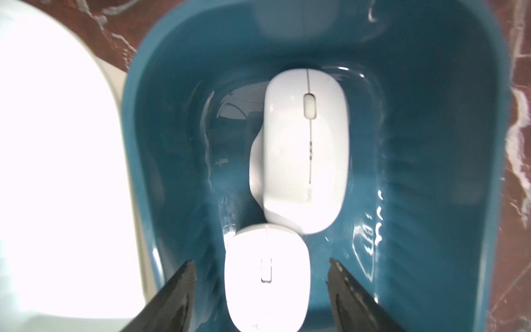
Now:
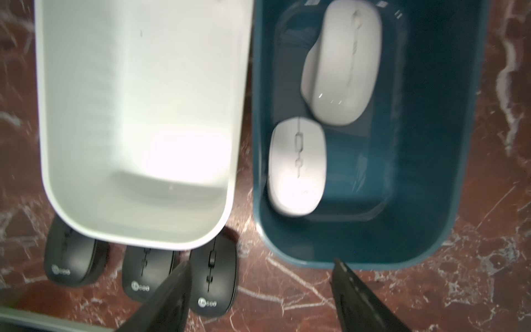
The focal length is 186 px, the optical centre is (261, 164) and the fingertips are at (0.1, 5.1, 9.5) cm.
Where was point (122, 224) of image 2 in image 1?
out of view
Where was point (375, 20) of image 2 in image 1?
[338, 95]
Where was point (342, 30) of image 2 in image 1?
[290, 125]
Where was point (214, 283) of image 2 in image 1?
out of view
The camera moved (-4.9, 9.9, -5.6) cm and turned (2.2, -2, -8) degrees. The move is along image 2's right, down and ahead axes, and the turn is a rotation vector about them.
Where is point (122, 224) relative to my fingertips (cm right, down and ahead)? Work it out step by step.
Match in image 1: out of view, so can't triangulate
Depth by eye ≈ 17.9 cm
Right of the camera ≈ -13.4 cm
Down from the camera ≈ 5.4 cm
Offset = (right, down, depth) - fingertips = (-13.4, 5.4, 17.9) - (0.1, 5.1, 9.5) = (-13.5, 0.3, 8.4) cm
Would closing now pinch that exact spot? no
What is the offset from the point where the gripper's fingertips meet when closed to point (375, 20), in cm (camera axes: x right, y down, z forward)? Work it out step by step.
Match in image 1: (338, 95)
Lens distortion: small
With the camera's turn undone = (338, 95) rotated by (-2.2, 2, 8) degrees = (353, 114)
Parallax in y = 114 - 20 = 94 px
Pixels from centre = 114 - 164 = -50 px
Depth = (focal length * move down - pixels from centre * move ahead) / parallax = (186 * 9.9 - (-50) * (-5.6)) / 94 = (1841.4 - 280) / 94 = 1561.4 / 94 = 16.6 cm
Right of the camera ≈ 10.1 cm
Down from the camera ≈ -12.0 cm
Offset = (right, down, depth) - fingertips = (10.1, -12.0, 16.6) - (0.1, 5.1, 9.5) = (10.0, -17.1, 7.1) cm
Would closing now pinch that exact spot? no
